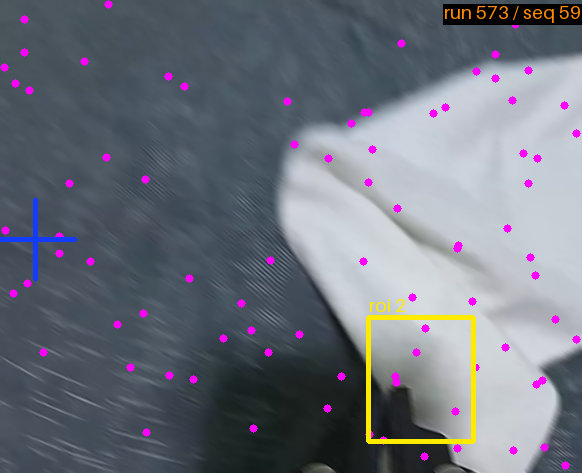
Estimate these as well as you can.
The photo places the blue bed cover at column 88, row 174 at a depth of 0.141 meters.
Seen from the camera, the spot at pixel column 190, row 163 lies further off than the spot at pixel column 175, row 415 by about 0.034 meters.
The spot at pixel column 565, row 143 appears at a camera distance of 0.161 meters.
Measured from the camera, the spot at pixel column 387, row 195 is 0.141 meters away.
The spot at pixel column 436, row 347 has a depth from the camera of 0.119 meters.
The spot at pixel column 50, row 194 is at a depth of 0.137 meters.
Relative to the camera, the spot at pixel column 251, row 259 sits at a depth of 0.129 meters.
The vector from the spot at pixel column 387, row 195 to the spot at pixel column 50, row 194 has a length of 0.131 meters.
